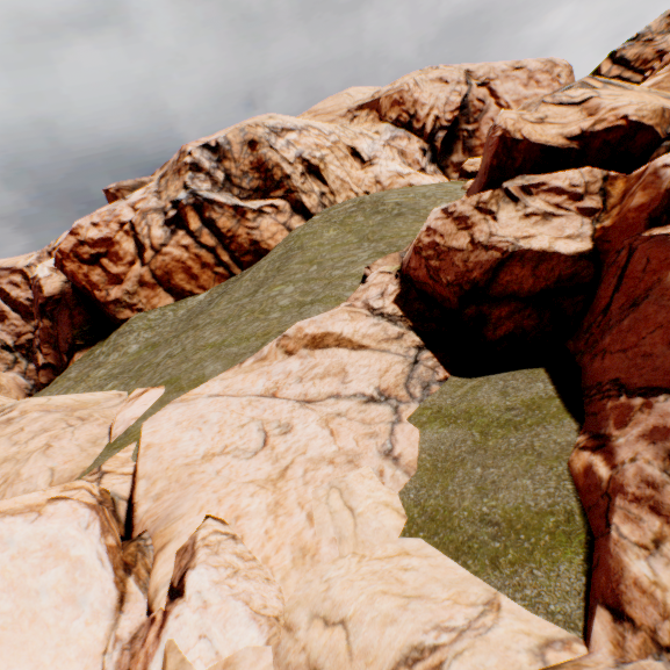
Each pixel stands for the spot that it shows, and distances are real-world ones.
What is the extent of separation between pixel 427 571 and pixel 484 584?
0.82m

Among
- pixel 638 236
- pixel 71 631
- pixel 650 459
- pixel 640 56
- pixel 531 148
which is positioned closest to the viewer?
pixel 650 459

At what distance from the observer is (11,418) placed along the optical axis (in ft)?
52.5

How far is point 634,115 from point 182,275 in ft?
115

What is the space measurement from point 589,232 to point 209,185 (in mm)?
35324

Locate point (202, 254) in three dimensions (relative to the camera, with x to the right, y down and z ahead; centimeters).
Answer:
(-1281, -778, 3628)

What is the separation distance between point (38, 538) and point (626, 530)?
814 centimetres

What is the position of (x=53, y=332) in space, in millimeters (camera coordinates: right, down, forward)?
(-31889, -300, 43153)

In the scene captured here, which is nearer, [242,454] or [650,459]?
[650,459]

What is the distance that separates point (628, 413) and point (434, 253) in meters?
7.33

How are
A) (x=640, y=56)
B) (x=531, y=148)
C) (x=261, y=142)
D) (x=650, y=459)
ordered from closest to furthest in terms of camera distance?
(x=650, y=459)
(x=531, y=148)
(x=261, y=142)
(x=640, y=56)

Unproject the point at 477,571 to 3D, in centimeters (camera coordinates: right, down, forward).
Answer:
(210, 349, 546)

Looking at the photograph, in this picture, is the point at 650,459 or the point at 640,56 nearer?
the point at 650,459

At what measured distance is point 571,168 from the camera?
1151cm

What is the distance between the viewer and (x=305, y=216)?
123ft

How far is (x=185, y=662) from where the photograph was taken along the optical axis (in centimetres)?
500

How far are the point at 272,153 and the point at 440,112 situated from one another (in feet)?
85.1

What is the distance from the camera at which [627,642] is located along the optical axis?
3754 millimetres

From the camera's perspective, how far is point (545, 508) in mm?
5757

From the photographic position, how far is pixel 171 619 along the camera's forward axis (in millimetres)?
5444

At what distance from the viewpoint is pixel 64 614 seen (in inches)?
219

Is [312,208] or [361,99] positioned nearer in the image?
[312,208]

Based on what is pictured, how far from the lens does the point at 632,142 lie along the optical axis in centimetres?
1075
